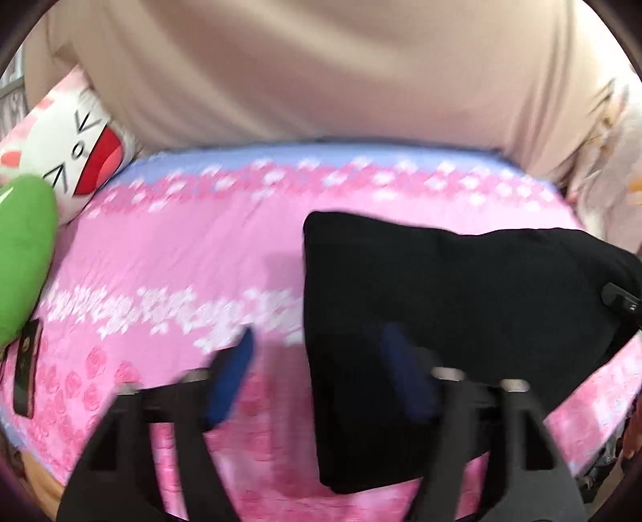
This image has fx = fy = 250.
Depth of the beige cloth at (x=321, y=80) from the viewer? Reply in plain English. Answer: That's 13in.
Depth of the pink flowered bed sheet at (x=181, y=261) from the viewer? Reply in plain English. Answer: That's 10in.
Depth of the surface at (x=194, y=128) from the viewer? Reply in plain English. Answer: That's 16in.
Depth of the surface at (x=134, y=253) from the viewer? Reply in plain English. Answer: That's 11in.
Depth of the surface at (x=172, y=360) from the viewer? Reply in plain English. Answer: That's 7in.
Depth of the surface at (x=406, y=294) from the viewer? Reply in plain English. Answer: That's 8in.
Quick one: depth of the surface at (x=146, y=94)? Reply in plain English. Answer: Approximately 13in.
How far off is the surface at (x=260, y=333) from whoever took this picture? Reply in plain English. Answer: The camera is 8in from the surface at (x=260, y=333).
